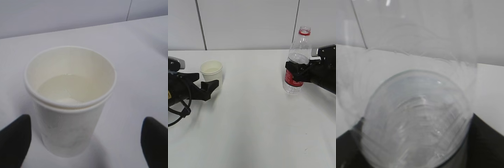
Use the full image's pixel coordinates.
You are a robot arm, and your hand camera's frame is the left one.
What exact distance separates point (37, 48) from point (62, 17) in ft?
0.36

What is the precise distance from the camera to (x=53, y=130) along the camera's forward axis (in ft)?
0.45

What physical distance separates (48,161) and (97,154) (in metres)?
0.05

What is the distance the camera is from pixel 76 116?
12.2 cm

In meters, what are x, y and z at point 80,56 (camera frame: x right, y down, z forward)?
(-0.003, -0.027, 0.166)

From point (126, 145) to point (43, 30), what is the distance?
29.4 centimetres

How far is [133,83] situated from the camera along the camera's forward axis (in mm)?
267

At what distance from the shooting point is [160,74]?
0.962 feet

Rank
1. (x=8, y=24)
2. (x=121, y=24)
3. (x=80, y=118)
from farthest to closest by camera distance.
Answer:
(x=121, y=24) > (x=8, y=24) > (x=80, y=118)

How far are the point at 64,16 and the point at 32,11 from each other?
7.3 centimetres

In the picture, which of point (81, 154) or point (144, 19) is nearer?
point (81, 154)

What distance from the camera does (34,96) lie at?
0.12 meters

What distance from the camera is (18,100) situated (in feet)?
0.71

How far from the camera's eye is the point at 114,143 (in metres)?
0.18

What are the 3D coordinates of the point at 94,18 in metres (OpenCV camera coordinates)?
(0.026, -0.164, 0.430)

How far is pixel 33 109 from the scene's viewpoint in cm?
20.8

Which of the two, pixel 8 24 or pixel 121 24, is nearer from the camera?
pixel 8 24
